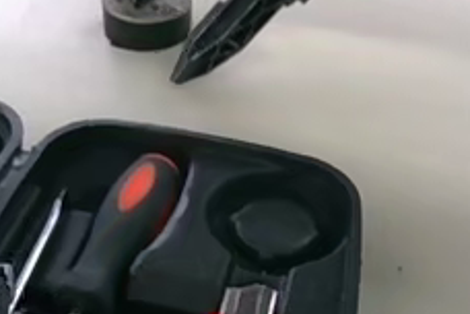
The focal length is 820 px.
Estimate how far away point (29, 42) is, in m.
0.471
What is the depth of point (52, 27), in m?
0.483
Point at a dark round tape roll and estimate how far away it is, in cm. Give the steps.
Pixel: (159, 23)
Endpoints: (104, 18), (190, 18)
Size in pixels = 190 - 104 = 86 px
Physical size ≈ 5.0 cm
Distance from the camera = focal length × physical size / size in pixels = 820 × 5.0 / 86 = 47.7 cm
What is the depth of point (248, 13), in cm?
41.7
